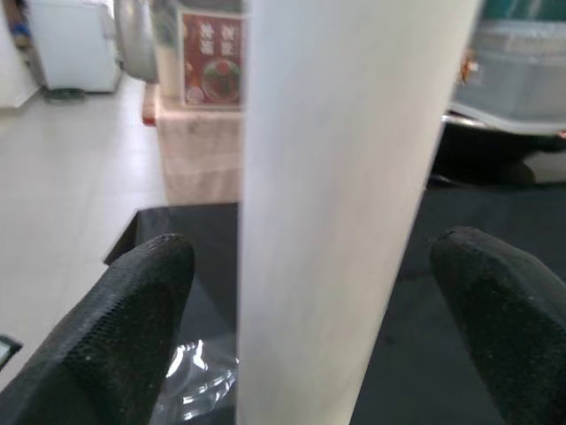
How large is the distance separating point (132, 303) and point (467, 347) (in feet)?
0.245

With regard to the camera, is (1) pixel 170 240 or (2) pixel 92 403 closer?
(2) pixel 92 403

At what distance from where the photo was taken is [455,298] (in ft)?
0.283

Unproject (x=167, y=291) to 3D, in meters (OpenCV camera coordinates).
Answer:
(-0.025, 0.018, 0.079)

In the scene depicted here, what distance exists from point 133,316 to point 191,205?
14.43 inches

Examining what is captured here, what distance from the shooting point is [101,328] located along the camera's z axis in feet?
0.202

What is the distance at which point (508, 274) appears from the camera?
0.237 feet

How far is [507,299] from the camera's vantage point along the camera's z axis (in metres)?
0.070

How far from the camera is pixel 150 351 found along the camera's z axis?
0.071 m

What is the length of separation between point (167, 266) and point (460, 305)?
0.068m

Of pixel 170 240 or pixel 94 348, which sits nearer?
pixel 94 348

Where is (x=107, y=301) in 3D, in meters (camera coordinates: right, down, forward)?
(-0.032, 0.017, 0.065)

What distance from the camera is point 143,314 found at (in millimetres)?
70

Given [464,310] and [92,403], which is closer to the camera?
[92,403]

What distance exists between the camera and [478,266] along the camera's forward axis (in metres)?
0.079

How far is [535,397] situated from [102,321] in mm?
77

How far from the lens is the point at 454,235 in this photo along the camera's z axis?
0.092m

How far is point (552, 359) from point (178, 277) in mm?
75

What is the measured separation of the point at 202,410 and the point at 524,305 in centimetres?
22.4

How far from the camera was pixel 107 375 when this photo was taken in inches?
2.38

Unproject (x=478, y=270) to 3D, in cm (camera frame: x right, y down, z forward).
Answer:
(4.3, 1.4, 7.9)
